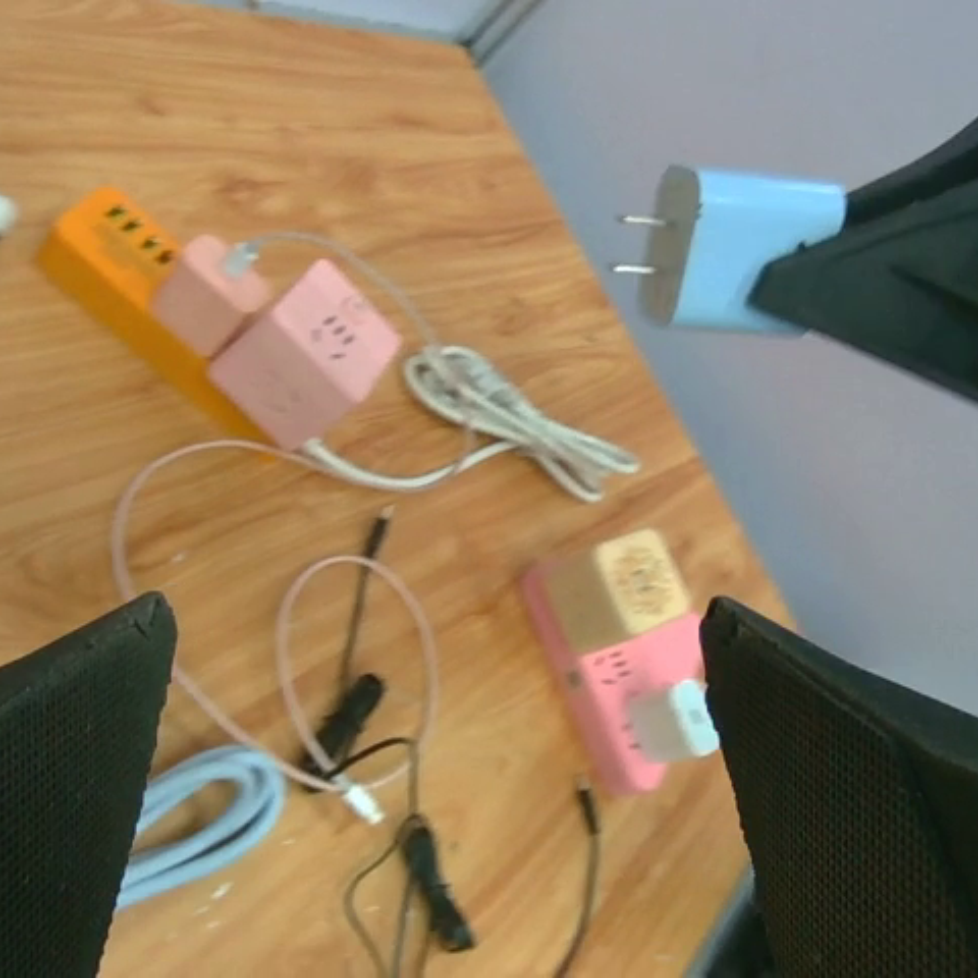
what's the forward distance to the pink cube located at [304, 361] from the fingertips along the approach axis
Report lengths in centimetres. 23 cm
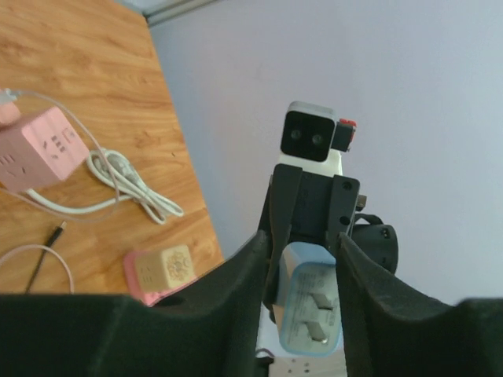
what's the forward distance to the pink cube located at [33, 152] from the fingertips along the approach axis
Report lengths in centimetres. 14 cm
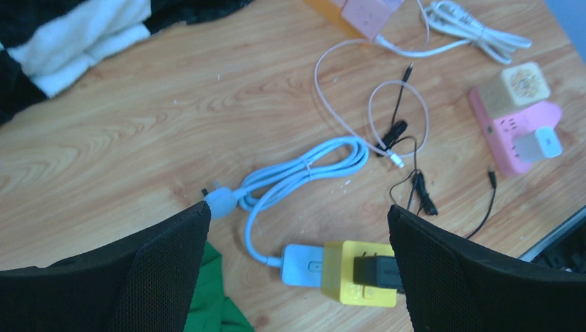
what's the forward distance to the beige cube from the fingertips along the approach axis
Report lengths in centimetres. 26 cm
